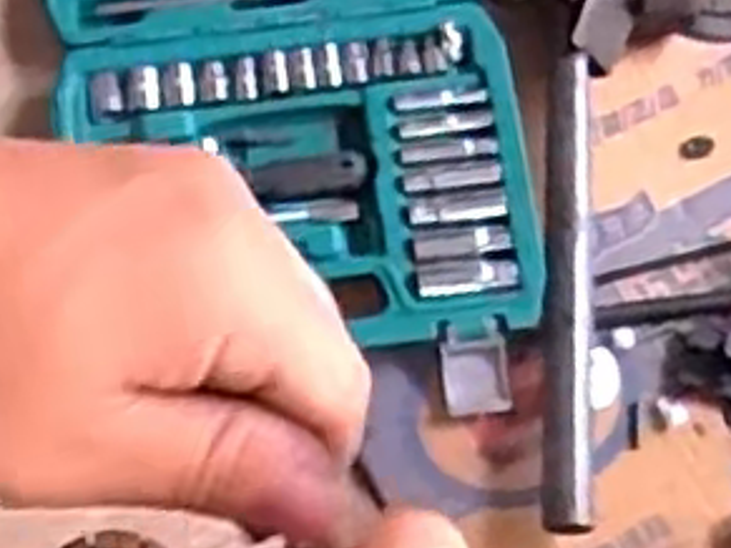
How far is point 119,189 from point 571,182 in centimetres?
54.5

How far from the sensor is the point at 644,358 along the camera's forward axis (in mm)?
785

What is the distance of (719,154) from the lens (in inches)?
32.96

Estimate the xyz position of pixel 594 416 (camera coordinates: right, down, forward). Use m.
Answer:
(0.118, 0.073, 0.768)

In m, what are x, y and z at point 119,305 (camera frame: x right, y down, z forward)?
(-0.044, 0.006, 0.263)

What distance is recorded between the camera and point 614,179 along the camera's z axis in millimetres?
826

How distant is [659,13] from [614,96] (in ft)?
0.178

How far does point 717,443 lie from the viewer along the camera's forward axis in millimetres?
764

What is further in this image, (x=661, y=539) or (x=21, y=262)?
(x=661, y=539)

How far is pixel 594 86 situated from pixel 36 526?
1.264ft

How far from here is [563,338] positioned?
2.513ft

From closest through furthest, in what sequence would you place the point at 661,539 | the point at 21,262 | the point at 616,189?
the point at 21,262 → the point at 661,539 → the point at 616,189

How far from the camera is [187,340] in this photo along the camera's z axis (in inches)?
10.62

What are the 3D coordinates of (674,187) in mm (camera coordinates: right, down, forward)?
(173, -49, 830)

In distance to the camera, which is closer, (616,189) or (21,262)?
(21,262)

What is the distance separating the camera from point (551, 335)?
774 mm

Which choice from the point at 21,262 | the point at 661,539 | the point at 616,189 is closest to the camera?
the point at 21,262

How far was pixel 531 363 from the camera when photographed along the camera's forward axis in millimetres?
781

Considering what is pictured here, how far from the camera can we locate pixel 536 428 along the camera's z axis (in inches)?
30.02

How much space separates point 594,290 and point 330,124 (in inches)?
6.69

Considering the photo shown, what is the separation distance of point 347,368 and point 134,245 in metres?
0.051

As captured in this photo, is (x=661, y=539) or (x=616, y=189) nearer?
(x=661, y=539)

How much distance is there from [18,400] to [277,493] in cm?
5.1
